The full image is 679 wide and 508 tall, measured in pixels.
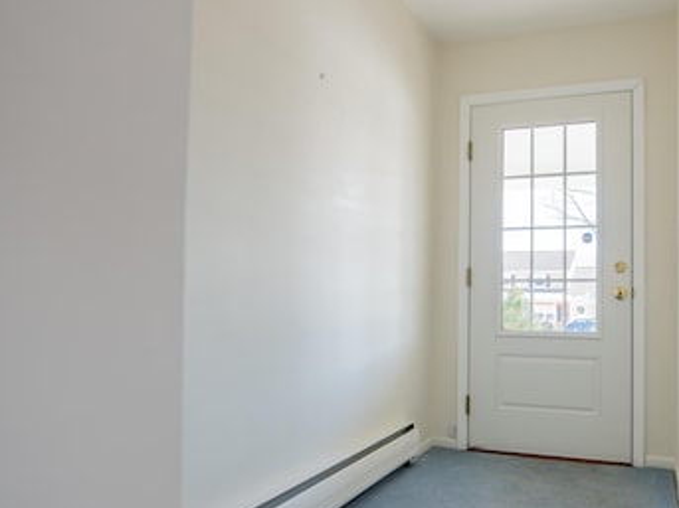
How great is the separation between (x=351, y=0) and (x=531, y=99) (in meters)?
1.30

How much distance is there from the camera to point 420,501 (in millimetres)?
2681

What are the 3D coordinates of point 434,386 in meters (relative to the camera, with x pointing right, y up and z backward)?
(0.59, -0.81, -3.60)

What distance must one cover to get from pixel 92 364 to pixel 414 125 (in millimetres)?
3100

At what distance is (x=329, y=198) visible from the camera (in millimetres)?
2578

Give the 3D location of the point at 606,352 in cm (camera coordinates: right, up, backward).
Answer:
(150, -56, -317)

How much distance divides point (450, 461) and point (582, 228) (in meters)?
1.52

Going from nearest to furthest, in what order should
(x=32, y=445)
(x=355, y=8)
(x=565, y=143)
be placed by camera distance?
(x=32, y=445) < (x=355, y=8) < (x=565, y=143)

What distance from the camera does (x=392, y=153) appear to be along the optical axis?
125 inches

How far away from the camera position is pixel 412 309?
11.2 feet

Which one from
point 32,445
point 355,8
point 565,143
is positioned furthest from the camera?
point 565,143

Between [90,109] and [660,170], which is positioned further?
[660,170]

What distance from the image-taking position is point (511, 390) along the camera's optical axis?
11.2ft

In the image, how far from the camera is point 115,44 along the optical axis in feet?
1.77

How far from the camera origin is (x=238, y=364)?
203 cm

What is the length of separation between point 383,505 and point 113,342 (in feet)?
7.83

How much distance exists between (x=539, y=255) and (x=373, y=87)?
4.49 ft

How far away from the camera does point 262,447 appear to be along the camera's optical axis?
2.13 metres

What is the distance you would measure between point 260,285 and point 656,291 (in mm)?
2189

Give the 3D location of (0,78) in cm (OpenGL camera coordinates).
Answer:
(-23, 12, -45)

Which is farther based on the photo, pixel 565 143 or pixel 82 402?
pixel 565 143

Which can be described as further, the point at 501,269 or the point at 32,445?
the point at 501,269

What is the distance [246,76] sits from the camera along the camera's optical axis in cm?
208
